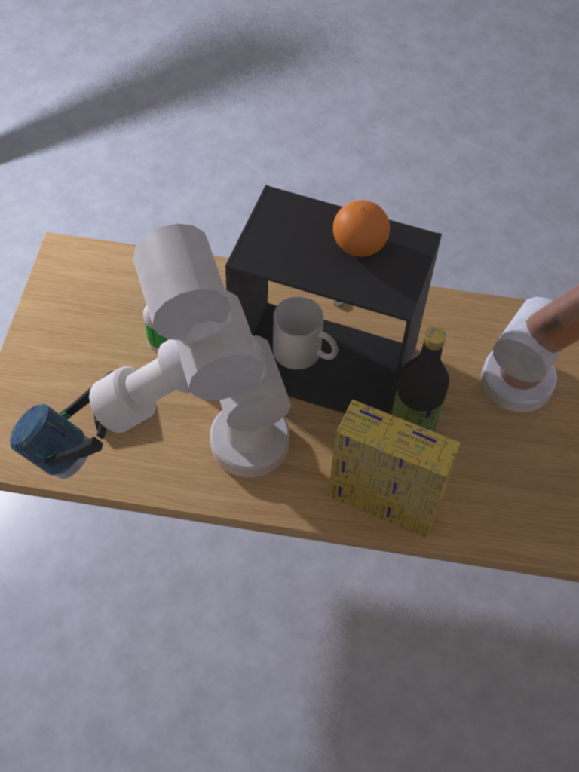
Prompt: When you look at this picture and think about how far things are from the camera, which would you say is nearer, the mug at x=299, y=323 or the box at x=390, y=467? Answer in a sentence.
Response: Of the mug at x=299, y=323 and the box at x=390, y=467, the shallower in depth is the box.

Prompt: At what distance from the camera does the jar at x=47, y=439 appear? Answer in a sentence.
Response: The jar at x=47, y=439 has a depth from the camera of 4.7 feet.

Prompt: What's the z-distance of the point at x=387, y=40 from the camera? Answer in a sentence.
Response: The camera sees the point at x=387, y=40 at a depth of 10.7 feet.

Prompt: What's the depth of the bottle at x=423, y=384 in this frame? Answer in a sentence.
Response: From where the picture was taken, the bottle at x=423, y=384 is about 4.9 feet away.

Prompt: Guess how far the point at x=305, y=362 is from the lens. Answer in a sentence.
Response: The point at x=305, y=362 has a depth from the camera of 5.7 feet.

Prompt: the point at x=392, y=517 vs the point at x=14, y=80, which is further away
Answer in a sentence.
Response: Checking the point at x=392, y=517 against the point at x=14, y=80, the farther from the camera turns out to be the point at x=14, y=80.

